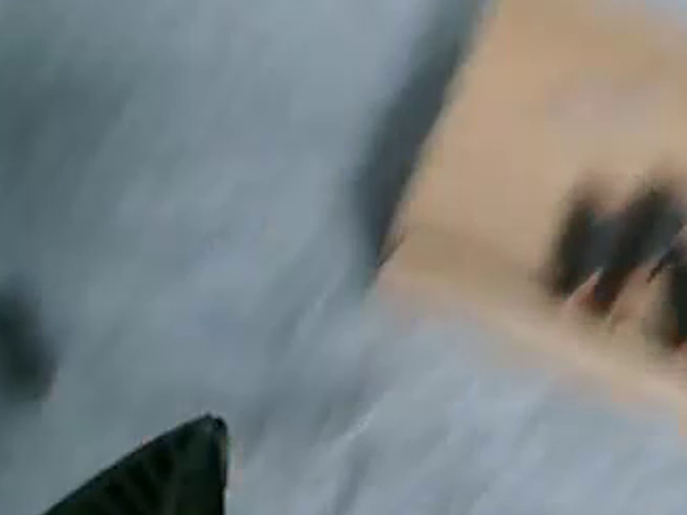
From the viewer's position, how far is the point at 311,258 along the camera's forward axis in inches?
15.25

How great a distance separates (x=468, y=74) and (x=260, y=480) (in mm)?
207

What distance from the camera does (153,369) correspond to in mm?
358

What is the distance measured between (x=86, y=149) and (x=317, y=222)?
10.1 centimetres

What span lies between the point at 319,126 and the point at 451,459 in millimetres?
153

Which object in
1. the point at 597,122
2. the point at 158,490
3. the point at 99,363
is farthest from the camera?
the point at 597,122

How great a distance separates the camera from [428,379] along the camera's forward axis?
1.227 feet

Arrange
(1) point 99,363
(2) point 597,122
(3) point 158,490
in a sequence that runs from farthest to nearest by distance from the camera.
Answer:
(2) point 597,122 → (1) point 99,363 → (3) point 158,490

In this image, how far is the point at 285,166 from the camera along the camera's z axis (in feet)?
1.322

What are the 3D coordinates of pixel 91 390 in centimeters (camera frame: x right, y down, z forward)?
(-9.5, 5.0, 35.0)

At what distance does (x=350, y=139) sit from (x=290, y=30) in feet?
0.203

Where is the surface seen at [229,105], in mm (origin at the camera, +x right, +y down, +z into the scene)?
(-50, -66, 411)

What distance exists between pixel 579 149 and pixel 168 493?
0.348 m

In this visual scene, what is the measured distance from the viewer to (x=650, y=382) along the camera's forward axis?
0.338 m

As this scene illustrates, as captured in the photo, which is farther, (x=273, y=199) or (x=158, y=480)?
(x=273, y=199)

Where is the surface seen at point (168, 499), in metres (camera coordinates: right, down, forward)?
(-0.021, 0.029, 0.110)

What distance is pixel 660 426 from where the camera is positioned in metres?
0.381

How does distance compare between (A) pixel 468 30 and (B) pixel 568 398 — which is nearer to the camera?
(B) pixel 568 398

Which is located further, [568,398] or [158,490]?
[568,398]

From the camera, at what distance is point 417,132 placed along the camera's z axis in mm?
421

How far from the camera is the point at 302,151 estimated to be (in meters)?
0.407

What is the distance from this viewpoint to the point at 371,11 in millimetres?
444

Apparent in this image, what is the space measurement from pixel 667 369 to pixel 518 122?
13.9 cm
